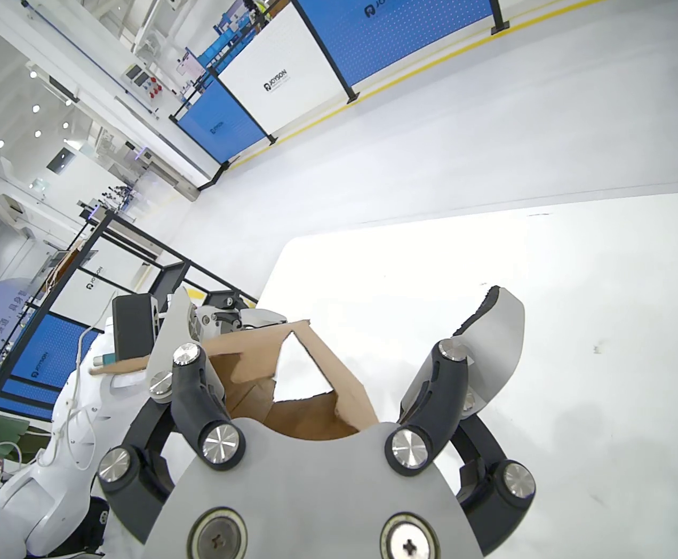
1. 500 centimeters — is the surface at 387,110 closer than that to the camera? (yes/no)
Yes.
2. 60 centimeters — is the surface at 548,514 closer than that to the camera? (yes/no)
Yes.
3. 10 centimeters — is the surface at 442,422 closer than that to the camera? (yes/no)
Yes.
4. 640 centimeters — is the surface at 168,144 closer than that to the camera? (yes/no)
Yes.
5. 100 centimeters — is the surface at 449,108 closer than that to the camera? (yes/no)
No.
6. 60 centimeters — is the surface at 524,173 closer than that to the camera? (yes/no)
No.
